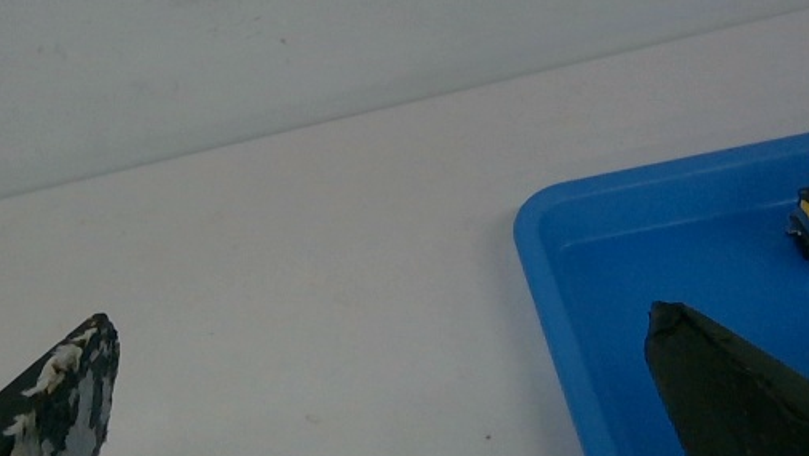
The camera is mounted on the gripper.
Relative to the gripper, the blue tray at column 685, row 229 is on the right.
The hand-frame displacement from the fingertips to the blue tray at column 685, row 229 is 19.4 cm to the right, 13.1 cm down and 22.6 cm forward.
